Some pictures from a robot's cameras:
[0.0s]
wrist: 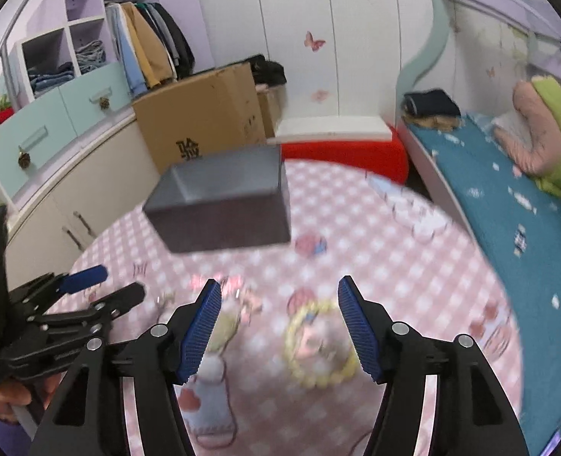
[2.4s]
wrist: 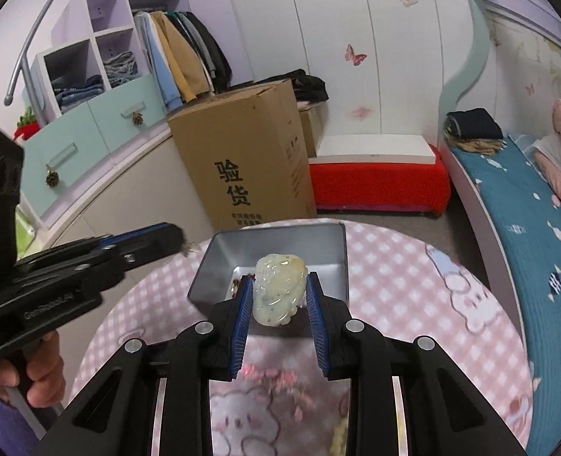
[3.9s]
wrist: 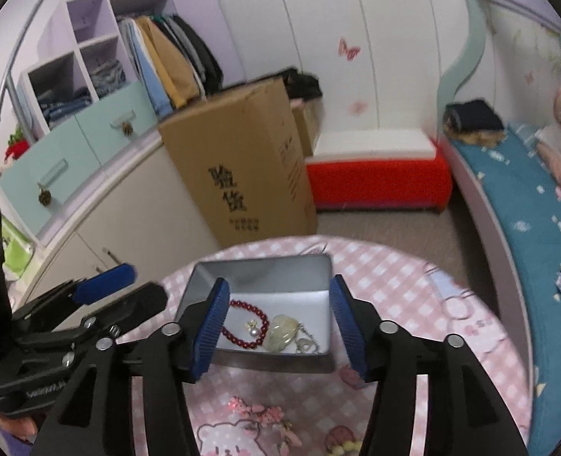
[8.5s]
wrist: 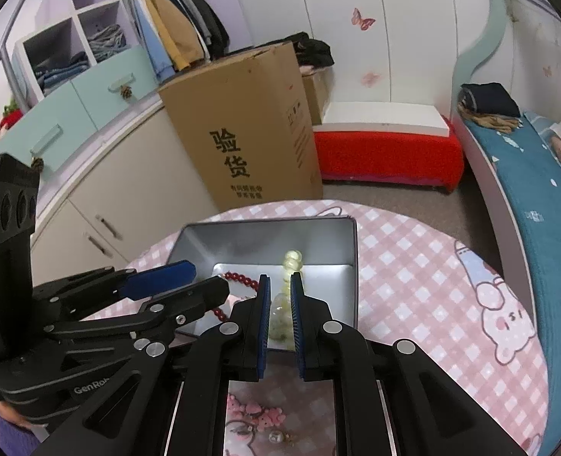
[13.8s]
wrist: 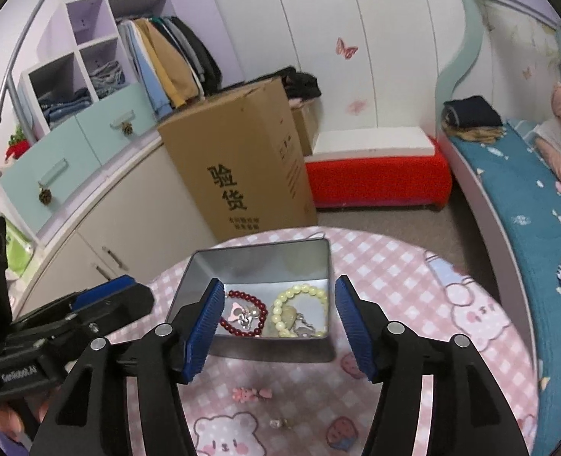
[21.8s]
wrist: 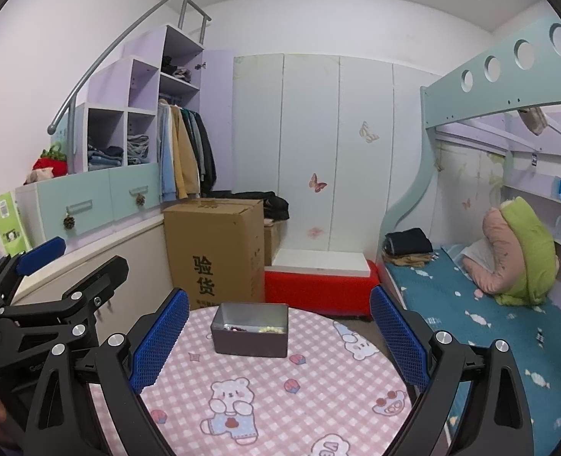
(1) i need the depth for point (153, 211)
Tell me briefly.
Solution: Close to 117.0 cm.
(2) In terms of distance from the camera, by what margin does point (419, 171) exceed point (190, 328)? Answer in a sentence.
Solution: It's 97.2 cm farther away.
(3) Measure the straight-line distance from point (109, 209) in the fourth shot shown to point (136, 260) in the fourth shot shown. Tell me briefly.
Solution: 50.2 cm or so.
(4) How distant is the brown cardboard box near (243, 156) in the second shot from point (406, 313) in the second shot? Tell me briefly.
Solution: Close to 76.8 cm.
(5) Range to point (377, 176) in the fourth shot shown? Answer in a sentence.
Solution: That's 114.6 cm.
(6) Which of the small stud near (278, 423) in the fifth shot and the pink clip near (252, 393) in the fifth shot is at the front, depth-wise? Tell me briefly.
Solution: Should be the small stud.
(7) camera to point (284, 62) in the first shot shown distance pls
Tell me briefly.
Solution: Roughly 117.6 cm.
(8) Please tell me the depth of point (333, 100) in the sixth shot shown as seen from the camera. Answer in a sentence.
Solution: Its depth is about 144.9 cm.
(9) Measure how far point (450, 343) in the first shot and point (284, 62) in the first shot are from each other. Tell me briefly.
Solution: About 152.4 cm apart.
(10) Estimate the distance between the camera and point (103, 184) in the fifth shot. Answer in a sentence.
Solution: That's 69.0 cm.
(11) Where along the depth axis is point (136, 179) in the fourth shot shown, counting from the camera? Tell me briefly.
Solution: About 71.1 cm.
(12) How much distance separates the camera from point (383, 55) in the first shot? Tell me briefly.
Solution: 102.6 cm from the camera.
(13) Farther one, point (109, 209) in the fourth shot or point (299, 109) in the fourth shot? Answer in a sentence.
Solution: Point (299, 109) in the fourth shot sits farther back.
